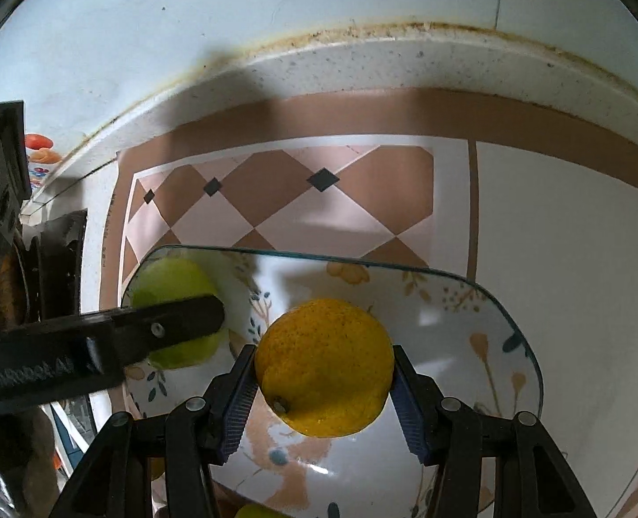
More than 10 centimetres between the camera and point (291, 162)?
yes
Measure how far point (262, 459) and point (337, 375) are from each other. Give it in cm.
Best guess: 11.7 centimetres.
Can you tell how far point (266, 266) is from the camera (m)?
Approximately 0.130 metres.
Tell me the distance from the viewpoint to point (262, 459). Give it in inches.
About 5.5 inches from the camera.
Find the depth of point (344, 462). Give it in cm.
Point (344, 462) sits about 12.4 centimetres away.
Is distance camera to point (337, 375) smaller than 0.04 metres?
no
